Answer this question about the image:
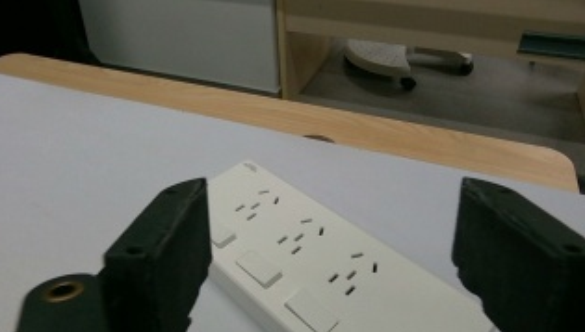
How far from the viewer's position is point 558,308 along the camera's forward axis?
0.217ft

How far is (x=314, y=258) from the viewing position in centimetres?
24.9

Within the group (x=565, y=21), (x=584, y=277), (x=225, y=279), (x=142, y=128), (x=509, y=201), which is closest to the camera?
(x=584, y=277)

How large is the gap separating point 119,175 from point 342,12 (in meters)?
1.215

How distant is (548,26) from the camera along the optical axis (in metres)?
1.188

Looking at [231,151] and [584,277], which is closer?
[584,277]

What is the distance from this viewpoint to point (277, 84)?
1604 mm

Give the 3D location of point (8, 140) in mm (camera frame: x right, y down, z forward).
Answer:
(-289, -26, 414)

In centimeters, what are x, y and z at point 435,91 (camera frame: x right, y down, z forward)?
(62.4, -32.3, 175.8)

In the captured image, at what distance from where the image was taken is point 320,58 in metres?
1.923

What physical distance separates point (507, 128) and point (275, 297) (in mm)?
1547

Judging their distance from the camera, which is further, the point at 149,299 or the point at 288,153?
the point at 288,153

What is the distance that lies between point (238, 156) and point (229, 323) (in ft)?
0.565

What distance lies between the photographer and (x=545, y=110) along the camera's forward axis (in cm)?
161.9

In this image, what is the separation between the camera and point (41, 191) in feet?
1.137

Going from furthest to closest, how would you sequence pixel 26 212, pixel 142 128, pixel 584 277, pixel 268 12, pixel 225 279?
pixel 268 12
pixel 142 128
pixel 26 212
pixel 225 279
pixel 584 277

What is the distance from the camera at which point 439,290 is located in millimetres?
228

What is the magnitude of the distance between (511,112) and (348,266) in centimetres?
163.7

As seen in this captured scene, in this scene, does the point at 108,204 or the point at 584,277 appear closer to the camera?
the point at 584,277

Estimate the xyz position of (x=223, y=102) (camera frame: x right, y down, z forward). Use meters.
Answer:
(-0.085, -0.078, 0.504)

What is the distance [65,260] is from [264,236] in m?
0.145

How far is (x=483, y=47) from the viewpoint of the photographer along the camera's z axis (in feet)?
4.251

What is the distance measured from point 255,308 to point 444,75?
6.165 feet
